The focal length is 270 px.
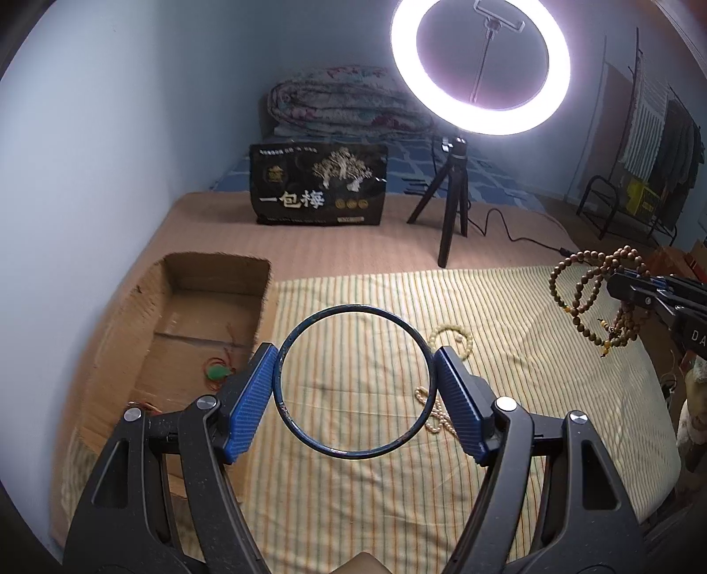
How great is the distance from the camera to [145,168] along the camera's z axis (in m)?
0.371

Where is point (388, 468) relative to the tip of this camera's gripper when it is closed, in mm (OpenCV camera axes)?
(31, 135, 71)

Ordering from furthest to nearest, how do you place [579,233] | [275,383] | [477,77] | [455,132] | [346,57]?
[579,233], [346,57], [455,132], [477,77], [275,383]

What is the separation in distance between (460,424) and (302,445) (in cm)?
18.9

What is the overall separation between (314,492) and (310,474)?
18 millimetres

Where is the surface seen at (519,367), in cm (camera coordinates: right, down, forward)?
(20.4, 10.9, 27.9)

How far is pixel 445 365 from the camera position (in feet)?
0.334

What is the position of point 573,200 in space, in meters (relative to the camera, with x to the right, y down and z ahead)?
(1.784, -0.641, 1.621)

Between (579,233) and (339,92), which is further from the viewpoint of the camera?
(579,233)

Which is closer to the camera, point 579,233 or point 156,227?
point 156,227

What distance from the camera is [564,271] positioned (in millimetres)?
425

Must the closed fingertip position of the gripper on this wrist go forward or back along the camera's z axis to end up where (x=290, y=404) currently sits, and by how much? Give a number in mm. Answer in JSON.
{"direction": "forward", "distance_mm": 112}

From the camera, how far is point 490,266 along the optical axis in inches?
16.82

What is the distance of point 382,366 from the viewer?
0.925 ft

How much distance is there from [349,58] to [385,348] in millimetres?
1394

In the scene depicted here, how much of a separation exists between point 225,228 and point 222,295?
183 mm

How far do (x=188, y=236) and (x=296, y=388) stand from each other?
0.357 metres

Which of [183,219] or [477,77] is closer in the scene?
[477,77]

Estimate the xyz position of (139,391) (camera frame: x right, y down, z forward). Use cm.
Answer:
(-23.8, 12.4, 21.3)

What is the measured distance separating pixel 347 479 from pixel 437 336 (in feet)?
0.644

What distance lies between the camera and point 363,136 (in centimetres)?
101.7

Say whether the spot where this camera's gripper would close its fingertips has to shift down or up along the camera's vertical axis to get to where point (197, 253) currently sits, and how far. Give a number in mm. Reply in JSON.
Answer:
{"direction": "up", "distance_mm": 66}

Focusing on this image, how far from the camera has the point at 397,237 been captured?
46.9 cm

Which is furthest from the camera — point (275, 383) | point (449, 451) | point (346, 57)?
point (346, 57)

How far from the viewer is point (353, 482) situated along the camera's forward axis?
19.0 cm

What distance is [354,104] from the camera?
36.66 inches

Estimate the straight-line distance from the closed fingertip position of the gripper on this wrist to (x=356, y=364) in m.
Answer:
0.161
